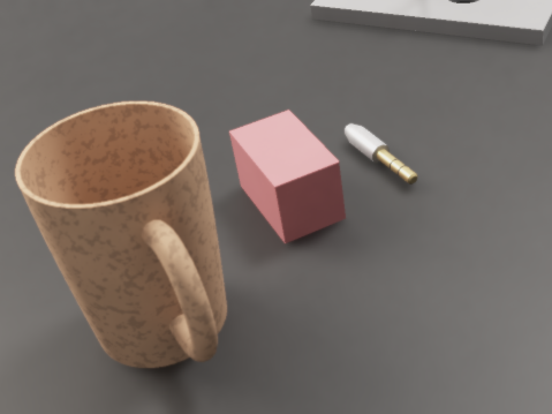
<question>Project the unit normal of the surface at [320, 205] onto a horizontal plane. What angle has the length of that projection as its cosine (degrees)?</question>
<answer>0</answer>
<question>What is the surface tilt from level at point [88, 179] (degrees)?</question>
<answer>87</answer>
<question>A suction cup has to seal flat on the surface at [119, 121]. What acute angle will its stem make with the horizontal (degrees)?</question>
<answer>2</answer>
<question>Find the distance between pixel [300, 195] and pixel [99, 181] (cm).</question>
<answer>9</answer>
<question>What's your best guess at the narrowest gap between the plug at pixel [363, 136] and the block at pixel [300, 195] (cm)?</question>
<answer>3</answer>
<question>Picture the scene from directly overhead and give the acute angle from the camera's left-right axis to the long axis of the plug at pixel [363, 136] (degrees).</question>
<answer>61</answer>
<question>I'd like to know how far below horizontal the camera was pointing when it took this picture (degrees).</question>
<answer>38</answer>
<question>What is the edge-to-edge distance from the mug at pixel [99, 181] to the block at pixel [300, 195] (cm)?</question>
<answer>4</answer>
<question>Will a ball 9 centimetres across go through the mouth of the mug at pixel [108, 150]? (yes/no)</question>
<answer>no</answer>
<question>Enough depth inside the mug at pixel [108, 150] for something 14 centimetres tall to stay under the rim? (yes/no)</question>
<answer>no</answer>
